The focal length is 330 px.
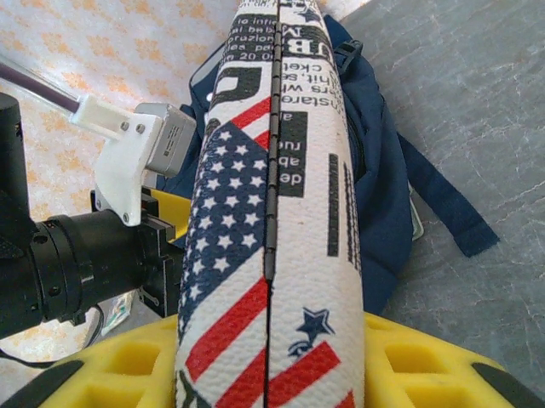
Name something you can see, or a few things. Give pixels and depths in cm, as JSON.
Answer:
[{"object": "flag-print pouch", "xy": [272, 153], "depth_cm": 7.5}]

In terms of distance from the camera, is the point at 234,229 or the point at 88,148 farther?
the point at 88,148

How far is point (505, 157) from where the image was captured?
252mm

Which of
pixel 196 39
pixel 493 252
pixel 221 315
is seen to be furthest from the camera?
pixel 196 39

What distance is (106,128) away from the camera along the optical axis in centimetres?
21.3

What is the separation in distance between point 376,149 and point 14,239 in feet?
0.817

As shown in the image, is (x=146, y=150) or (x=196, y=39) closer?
(x=146, y=150)

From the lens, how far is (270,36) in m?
0.091

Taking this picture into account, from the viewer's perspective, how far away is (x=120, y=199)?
0.210m

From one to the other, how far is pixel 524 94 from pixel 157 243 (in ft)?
0.975

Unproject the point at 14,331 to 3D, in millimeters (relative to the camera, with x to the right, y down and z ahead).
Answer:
(-136, 68, 171)

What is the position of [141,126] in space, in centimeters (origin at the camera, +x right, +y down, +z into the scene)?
(-8.3, -4.6, 20.5)

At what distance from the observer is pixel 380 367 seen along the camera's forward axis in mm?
62

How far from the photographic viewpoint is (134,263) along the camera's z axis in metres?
0.208

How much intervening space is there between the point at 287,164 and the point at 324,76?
2.9 centimetres

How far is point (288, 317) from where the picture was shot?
0.200 ft

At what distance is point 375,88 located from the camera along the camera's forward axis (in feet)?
0.975

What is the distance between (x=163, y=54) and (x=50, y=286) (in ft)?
1.834
